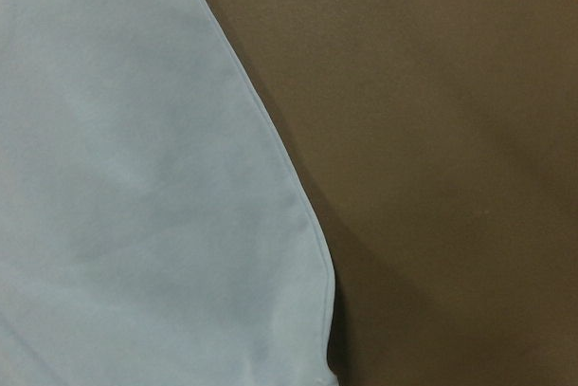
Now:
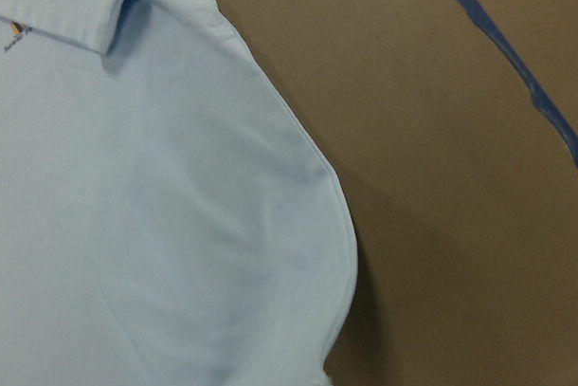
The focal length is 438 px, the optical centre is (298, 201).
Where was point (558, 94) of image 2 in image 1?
out of view
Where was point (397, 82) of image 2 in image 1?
out of view
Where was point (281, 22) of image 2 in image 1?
out of view
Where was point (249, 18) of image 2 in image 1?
out of view
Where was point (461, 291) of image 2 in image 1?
[451, 205]
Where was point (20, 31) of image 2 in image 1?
out of view
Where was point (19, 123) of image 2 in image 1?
out of view
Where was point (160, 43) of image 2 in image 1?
out of view
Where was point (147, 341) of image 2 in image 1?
[38, 290]
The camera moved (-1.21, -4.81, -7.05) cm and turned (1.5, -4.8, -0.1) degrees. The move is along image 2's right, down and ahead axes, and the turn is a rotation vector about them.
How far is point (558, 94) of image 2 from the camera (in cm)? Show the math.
In image 1: out of view, so can't triangulate
Estimated depth ≈ 26.3 cm
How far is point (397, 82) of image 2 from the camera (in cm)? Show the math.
In image 1: out of view, so can't triangulate
Estimated depth ≈ 29.1 cm
